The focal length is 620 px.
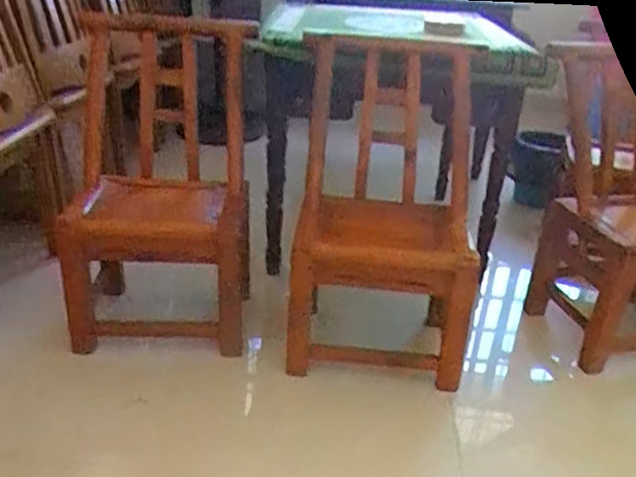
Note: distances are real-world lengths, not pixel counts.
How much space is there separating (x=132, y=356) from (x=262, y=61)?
0.84 m

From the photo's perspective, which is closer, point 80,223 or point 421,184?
point 80,223

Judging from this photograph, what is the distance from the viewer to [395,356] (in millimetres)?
1379

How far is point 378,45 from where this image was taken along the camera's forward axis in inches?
53.19

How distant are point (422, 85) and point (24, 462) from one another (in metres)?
1.25

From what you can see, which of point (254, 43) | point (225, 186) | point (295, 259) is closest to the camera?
point (295, 259)

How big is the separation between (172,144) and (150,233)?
0.79 meters

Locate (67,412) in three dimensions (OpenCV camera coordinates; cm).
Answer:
(-58.8, 40.9, 146.7)

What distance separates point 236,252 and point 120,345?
0.36 metres

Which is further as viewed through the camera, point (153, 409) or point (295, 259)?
point (153, 409)

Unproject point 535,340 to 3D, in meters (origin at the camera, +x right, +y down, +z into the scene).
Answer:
(0.599, 0.281, 1.718)

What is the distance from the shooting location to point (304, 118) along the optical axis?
1.92m

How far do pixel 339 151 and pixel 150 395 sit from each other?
2.416ft

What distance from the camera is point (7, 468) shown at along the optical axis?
141.8 centimetres

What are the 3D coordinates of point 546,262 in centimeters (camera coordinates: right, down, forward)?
(60.8, 6.2, 165.8)

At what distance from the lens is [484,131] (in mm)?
1497

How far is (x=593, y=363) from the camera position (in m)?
1.35

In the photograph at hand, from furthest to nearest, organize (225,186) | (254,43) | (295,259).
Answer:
(254,43) → (225,186) → (295,259)

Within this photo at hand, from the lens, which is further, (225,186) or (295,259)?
(225,186)

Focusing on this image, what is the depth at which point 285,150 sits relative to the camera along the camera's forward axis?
193.5 cm

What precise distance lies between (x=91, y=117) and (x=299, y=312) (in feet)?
2.32

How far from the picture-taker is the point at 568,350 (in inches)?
65.99

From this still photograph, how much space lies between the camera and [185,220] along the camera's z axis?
1296 millimetres
